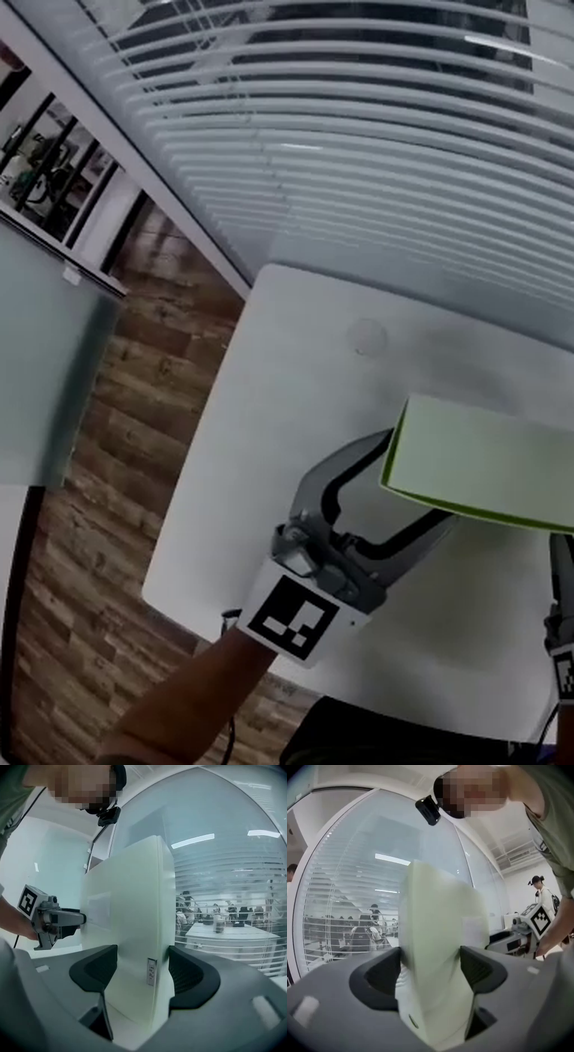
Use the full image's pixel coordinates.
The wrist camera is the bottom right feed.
ok so the board at (x=437, y=945) and point (x=501, y=910), which one is further away from the camera in this shot -> point (x=501, y=910)
distance camera point (x=460, y=859) -> about 64 centimeters
Where along the depth axis is point (x=395, y=900), counting from the camera? -> about 34 centimeters
